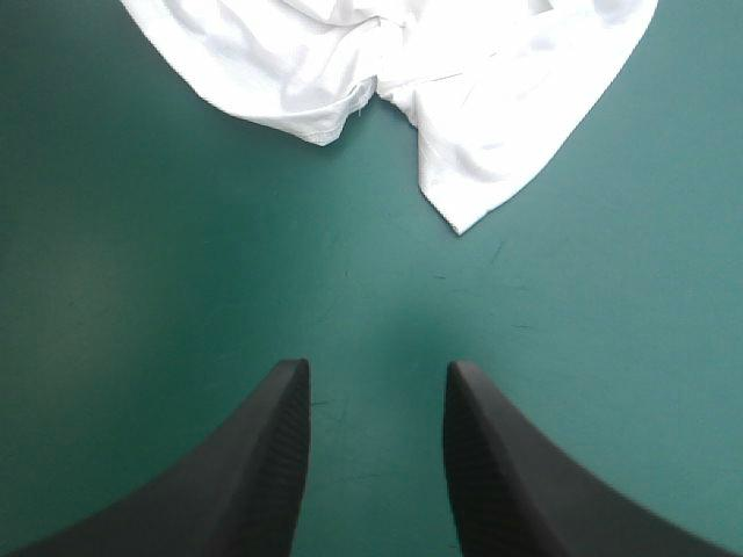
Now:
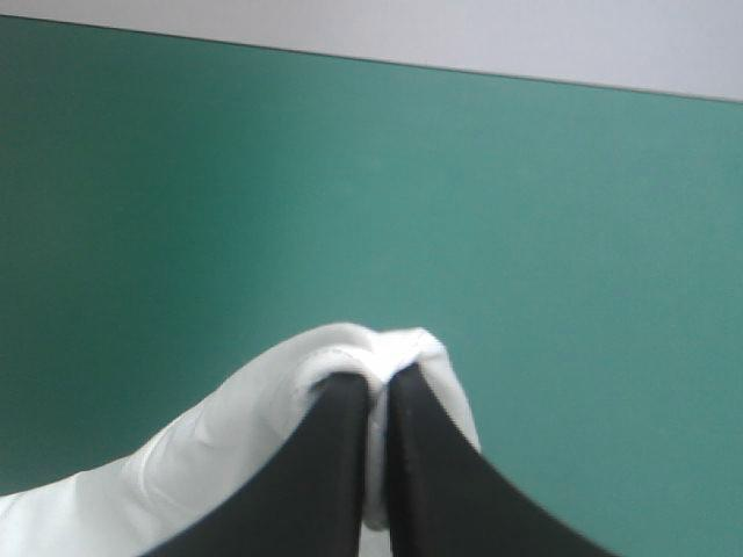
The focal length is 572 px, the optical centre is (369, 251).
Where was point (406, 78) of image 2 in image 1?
out of view
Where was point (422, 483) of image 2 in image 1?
on the gripper
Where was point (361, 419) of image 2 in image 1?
on the gripper
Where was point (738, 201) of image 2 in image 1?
out of view
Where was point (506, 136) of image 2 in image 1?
out of view
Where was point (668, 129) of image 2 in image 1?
out of view
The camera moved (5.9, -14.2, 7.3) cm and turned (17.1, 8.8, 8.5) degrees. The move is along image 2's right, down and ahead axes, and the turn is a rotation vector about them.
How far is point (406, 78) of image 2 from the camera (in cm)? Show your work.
In image 1: out of view, so can't triangulate
Depth by eye ≈ 39.4 cm
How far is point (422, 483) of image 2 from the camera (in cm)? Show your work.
In image 1: it moves with the camera, so can't triangulate
Depth by eye ≈ 7.5 cm
